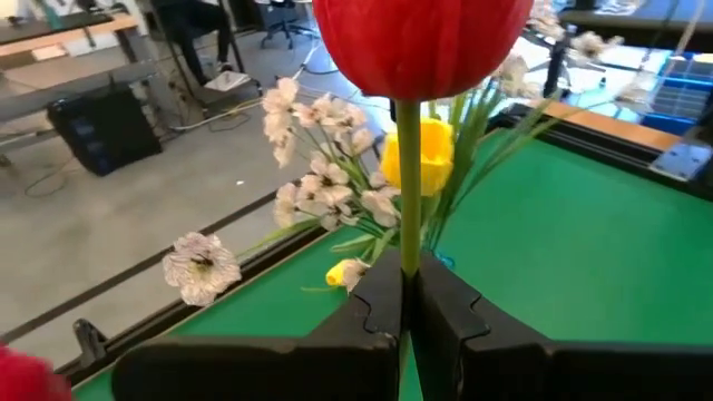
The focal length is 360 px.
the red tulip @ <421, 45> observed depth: 0.061 m
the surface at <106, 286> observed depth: 1.766 m
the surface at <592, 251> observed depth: 0.505 m
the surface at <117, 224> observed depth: 2.137 m
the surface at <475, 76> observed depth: 0.068 m
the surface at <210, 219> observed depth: 2.066 m
